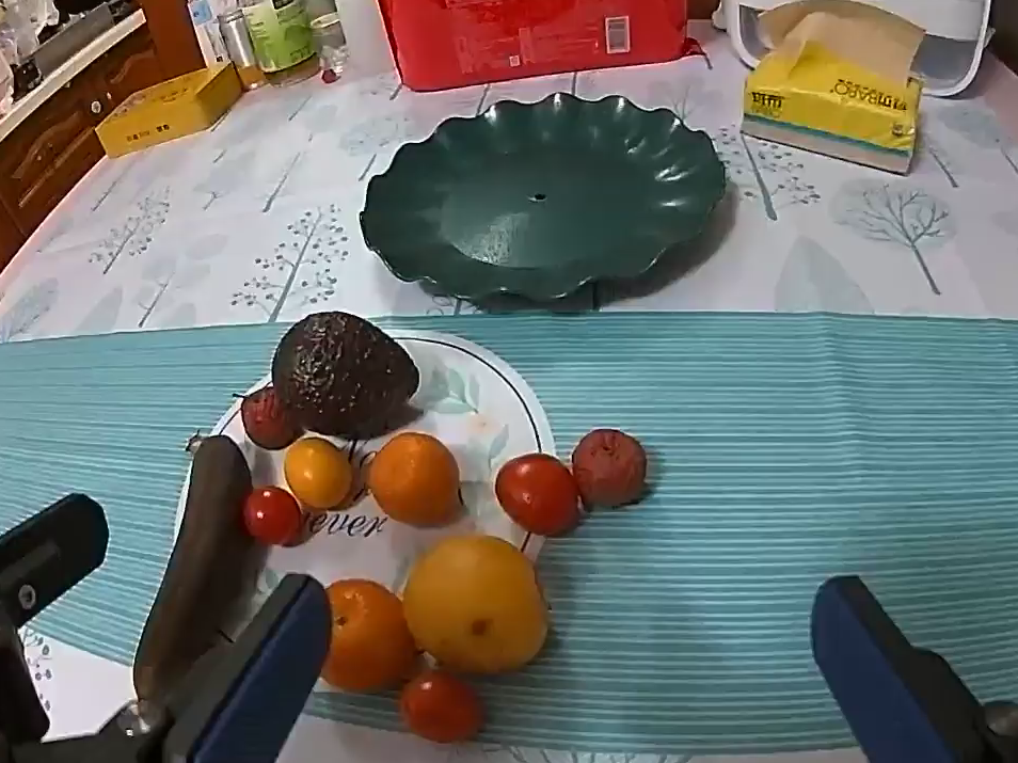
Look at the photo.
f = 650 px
| distance camera to the blackened banana at (196, 562) | 25 cm |
| the tomato at (538, 493) width across | 3 cm |
| the empty dark green scalloped dish at (543, 200) distance from lens | 42 cm |
| the lychee at (609, 469) vs the large yellow fruit at (476, 602) closest | The large yellow fruit |
| the dark avocado at (343, 372) vs the yellow tissue pack at (837, 88) farther | The yellow tissue pack |
